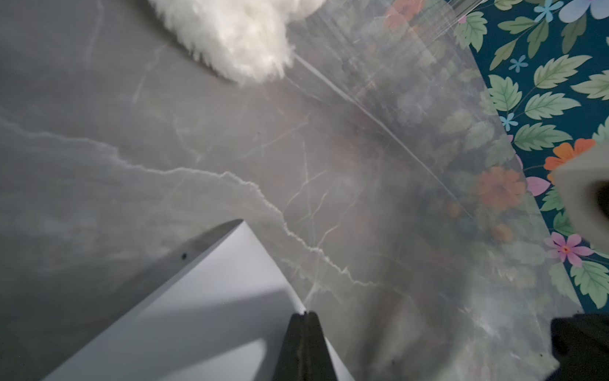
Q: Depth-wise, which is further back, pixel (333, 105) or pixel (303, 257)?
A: pixel (333, 105)
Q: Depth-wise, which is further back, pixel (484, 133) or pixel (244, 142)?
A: pixel (484, 133)
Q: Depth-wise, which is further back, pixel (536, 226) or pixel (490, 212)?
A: pixel (536, 226)
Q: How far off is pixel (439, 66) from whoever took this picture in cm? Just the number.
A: 33.4
